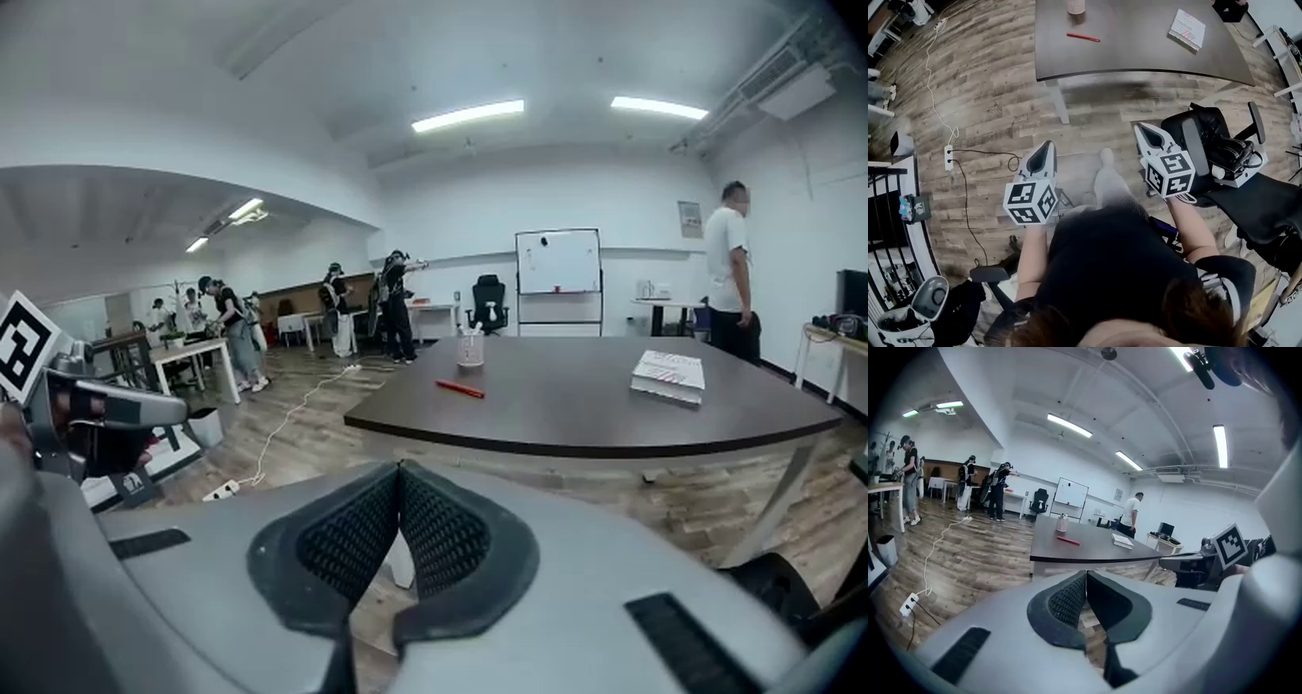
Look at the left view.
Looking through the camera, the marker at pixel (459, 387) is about 0.6 metres away.
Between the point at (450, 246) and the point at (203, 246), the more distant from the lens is the point at (203, 246).
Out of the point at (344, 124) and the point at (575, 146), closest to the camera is the point at (344, 124).
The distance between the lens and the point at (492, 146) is 3.0 metres.
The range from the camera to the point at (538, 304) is 3.5 metres.
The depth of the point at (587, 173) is 2.8 metres.
